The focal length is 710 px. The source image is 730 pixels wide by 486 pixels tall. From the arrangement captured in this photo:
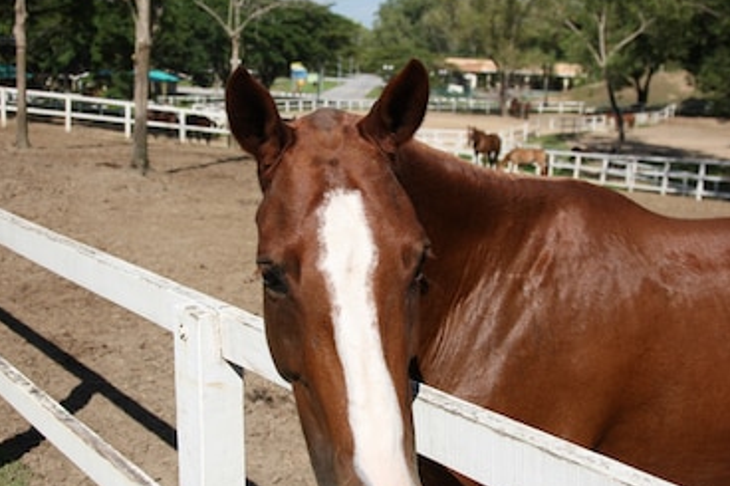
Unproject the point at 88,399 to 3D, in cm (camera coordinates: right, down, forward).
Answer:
(-188, 106, 492)

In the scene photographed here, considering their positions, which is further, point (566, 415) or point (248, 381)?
point (248, 381)

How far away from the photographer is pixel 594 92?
68.1m

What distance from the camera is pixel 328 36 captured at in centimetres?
6145

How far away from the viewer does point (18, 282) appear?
290 inches

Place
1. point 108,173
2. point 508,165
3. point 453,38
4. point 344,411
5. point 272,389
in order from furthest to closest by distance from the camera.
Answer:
point 453,38
point 508,165
point 108,173
point 272,389
point 344,411

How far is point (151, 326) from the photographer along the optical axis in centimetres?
648

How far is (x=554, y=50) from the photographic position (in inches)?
1512

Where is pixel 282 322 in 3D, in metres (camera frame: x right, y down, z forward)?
(-0.19, 0.18, 1.62)

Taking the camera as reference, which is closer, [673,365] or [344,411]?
[344,411]

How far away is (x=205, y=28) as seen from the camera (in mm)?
52390

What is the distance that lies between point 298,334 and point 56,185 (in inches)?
494

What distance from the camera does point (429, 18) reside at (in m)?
51.6

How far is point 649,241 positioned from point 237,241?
7963mm

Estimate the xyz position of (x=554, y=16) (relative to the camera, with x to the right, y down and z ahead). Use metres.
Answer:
(9.32, -11.11, 34.56)

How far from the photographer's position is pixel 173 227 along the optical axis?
10.7m

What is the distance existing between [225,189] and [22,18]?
7548 millimetres

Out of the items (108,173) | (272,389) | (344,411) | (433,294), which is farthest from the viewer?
(108,173)

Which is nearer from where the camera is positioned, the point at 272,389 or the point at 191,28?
the point at 272,389

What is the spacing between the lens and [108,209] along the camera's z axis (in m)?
11.5

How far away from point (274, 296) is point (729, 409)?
5.68 ft

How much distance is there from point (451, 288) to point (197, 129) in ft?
74.9

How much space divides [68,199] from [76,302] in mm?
5499
